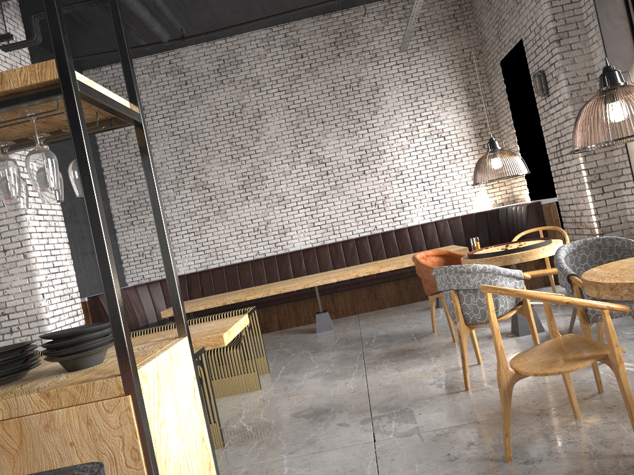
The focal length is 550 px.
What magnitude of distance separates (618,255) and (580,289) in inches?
22.5

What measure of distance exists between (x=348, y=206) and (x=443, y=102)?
7.84 feet

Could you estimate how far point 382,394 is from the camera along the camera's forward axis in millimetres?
4301

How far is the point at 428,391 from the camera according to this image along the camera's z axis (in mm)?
4131

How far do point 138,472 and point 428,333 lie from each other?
4768 millimetres

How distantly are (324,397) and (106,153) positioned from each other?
6.88m

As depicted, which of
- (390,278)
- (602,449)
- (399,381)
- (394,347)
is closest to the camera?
(602,449)

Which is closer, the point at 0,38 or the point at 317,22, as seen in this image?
the point at 0,38

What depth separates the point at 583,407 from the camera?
3.25 meters

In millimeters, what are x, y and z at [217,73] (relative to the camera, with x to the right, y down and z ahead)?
(-1722, -2654, 9511)

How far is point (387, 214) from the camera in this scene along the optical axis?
30.7ft

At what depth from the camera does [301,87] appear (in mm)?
9433

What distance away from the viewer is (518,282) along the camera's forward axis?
13.2ft

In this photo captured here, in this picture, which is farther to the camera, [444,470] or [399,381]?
[399,381]

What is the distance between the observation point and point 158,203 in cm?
225

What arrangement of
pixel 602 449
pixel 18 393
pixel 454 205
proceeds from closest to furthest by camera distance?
pixel 18 393 < pixel 602 449 < pixel 454 205

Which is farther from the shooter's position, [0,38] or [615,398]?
[0,38]

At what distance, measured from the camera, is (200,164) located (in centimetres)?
953

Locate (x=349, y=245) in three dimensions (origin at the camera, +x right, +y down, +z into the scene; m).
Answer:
(0.53, 0.32, 8.91)

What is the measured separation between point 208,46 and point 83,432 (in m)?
8.79

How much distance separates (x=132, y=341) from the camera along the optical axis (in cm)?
481

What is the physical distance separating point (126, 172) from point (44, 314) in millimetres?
4077

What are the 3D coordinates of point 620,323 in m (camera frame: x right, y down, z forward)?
(2.69, 0.86, 4.86)
